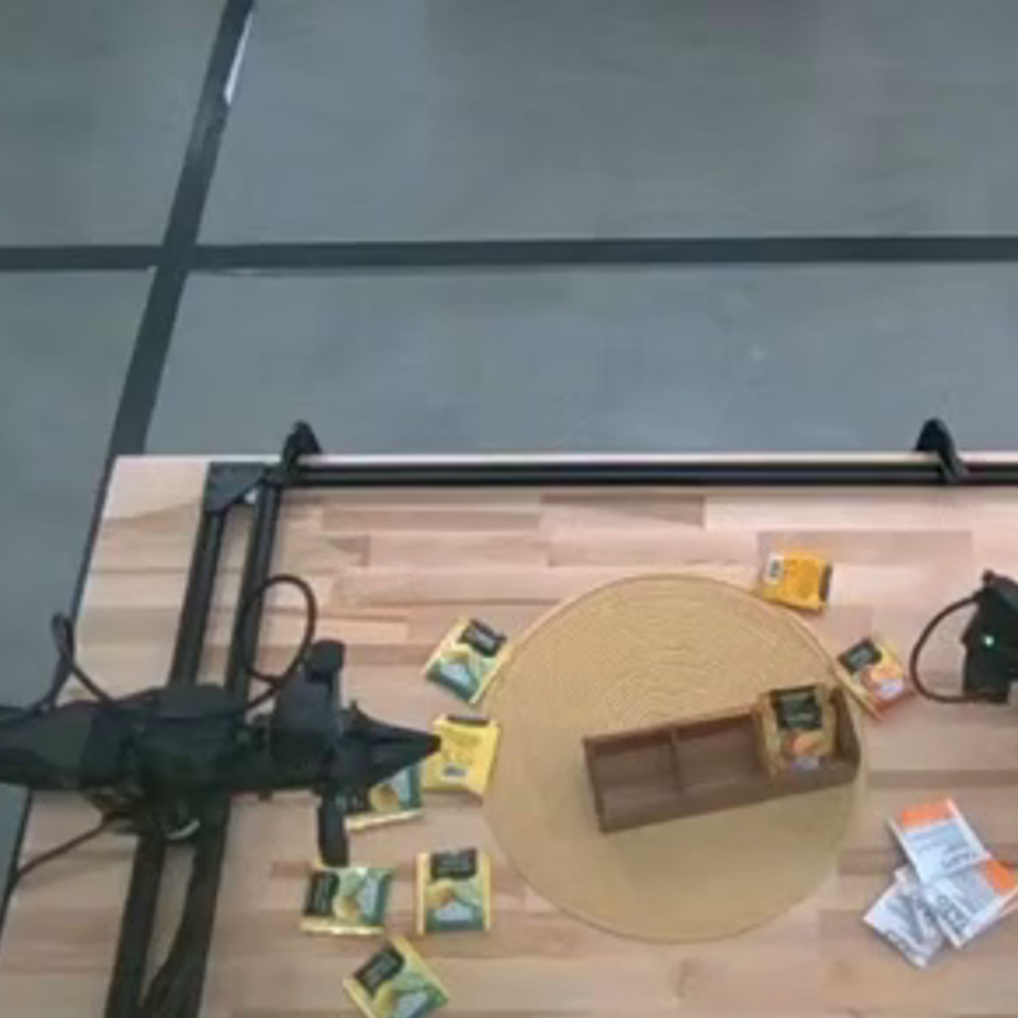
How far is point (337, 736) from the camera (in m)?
0.910
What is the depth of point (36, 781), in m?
0.908
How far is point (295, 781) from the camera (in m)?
0.884
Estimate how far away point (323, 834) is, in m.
0.843
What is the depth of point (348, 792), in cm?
90.4
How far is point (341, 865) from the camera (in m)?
0.874
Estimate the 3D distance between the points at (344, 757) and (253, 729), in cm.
7.4
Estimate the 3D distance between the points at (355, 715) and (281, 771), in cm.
7.2
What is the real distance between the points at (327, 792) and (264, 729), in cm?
7.0
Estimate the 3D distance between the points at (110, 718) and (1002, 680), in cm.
75.3
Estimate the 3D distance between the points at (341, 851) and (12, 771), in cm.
28.9
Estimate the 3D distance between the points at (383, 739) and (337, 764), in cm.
4.7
